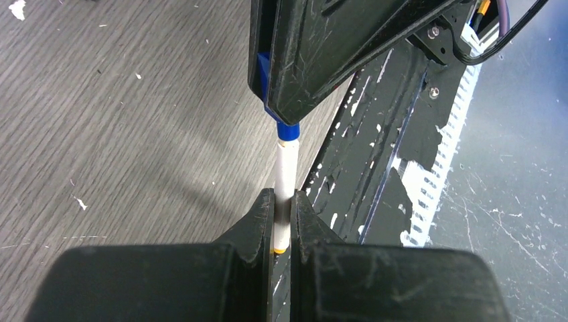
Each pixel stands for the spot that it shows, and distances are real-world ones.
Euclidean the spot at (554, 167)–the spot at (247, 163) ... 0.391 m
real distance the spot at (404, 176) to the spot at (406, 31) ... 0.181 m
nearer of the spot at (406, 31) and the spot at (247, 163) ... the spot at (406, 31)
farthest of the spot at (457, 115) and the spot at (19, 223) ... the spot at (457, 115)
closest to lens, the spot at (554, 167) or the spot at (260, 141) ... the spot at (260, 141)
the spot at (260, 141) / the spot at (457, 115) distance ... 0.209 m
